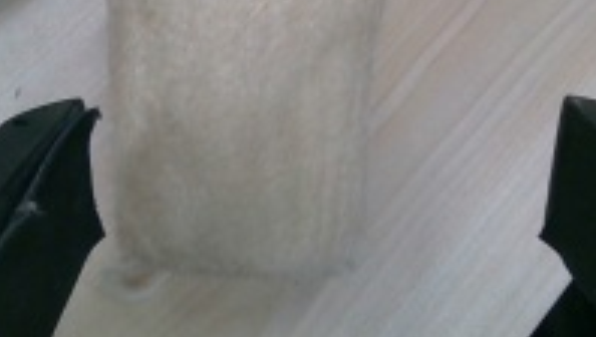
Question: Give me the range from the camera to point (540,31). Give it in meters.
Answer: 0.219

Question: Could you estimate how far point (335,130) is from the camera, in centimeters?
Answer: 13.7

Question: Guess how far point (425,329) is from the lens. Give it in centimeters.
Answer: 20.7

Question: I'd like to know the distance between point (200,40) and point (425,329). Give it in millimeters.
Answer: 123

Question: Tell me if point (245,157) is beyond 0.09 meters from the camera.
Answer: Yes.

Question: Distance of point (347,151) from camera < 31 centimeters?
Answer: Yes.

